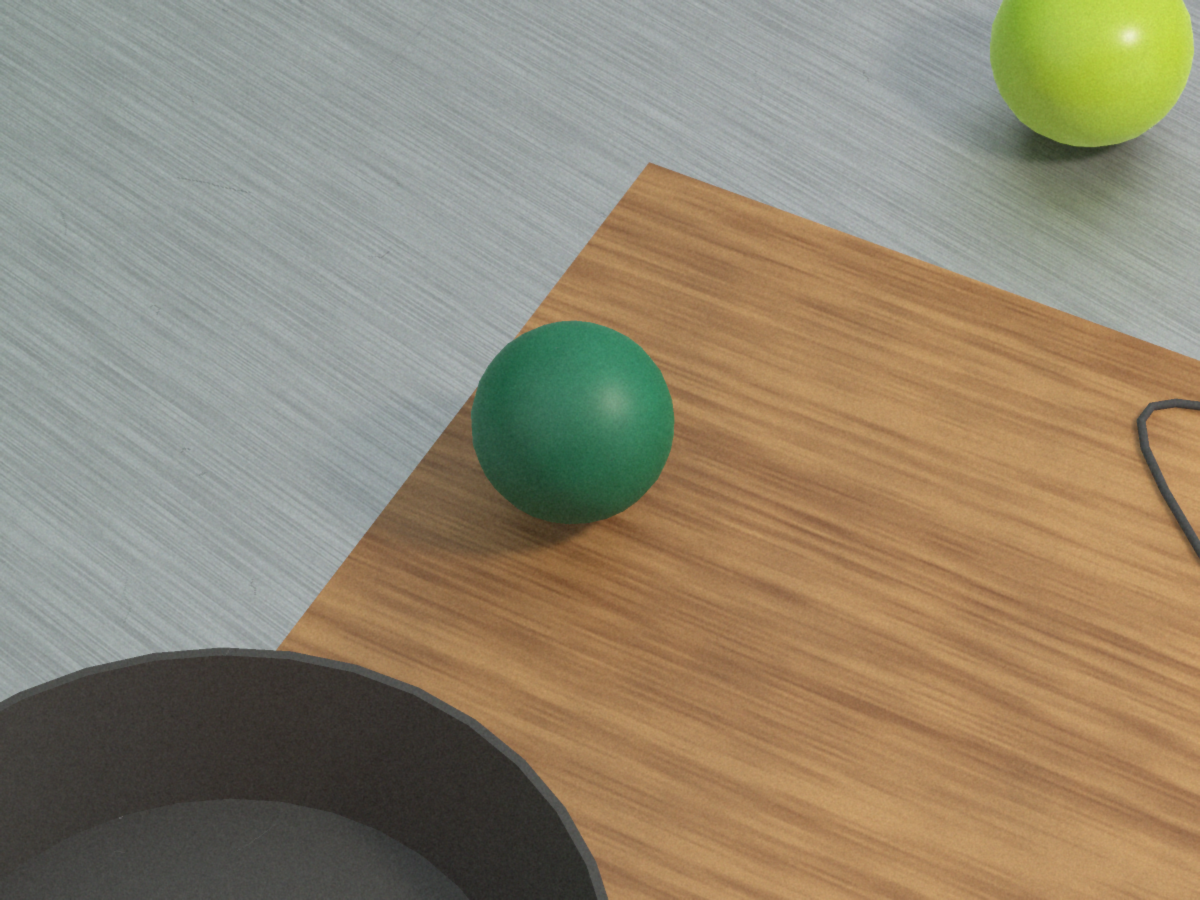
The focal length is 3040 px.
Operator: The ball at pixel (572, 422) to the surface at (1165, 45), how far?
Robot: Close to 0.279 meters.
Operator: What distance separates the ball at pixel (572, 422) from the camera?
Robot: It's 0.961 meters away.
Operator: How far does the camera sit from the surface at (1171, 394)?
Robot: Around 1.045 meters.
